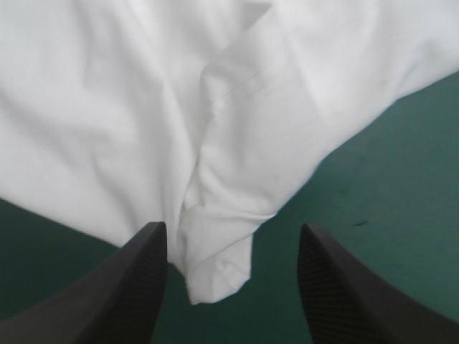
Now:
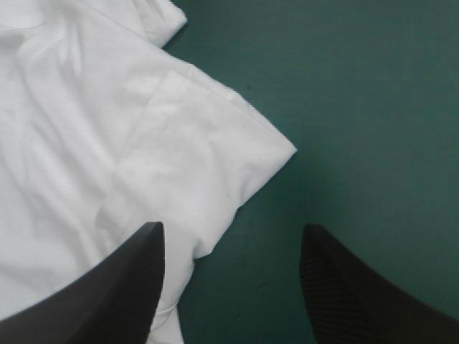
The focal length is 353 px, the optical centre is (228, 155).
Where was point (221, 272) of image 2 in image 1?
[313, 193]
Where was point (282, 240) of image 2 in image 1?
[409, 173]
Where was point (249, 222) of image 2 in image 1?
[372, 139]
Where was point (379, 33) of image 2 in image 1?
out of view
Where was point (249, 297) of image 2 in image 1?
[340, 233]
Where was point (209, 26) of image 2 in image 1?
out of view
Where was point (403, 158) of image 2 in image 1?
out of view
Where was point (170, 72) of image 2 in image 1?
out of view
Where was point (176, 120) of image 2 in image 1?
out of view
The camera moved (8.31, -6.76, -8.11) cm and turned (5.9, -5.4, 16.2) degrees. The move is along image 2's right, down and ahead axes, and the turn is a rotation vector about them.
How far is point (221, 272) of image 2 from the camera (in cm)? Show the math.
Same point in image 1: (313, 193)
Lens distortion: small
With the camera's turn undone = (313, 193) rotated by (-5.9, 5.4, -16.2) degrees = (363, 200)
Disparity in x = 363 - 221 = 142 px
Pixels from centre = 363 - 228 = 135 px
Depth = (focal length * move right - pixels from centre * move ahead) / disparity = (353 * 8.31 - 135 * (-8.11)) / 142 = (2933.43 - (-1094.85)) / 142 = 4028.28 / 142 = 28.4 cm
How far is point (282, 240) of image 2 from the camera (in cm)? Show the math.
Same point in image 1: (409, 173)
Lens distortion: small
With the camera's turn undone = (409, 173) rotated by (-5.9, 5.4, -16.2) degrees = (456, 152)
Disparity in x = 456 - 282 = 174 px
Pixels from centre = 456 - 228 = 228 px
Depth = (focal length * move right - pixels from centre * move ahead) / disparity = (353 * 8.31 - 228 * (-8.11)) / 174 = (2933.43 - (-1849.08)) / 174 = 4782.51 / 174 = 27.5 cm
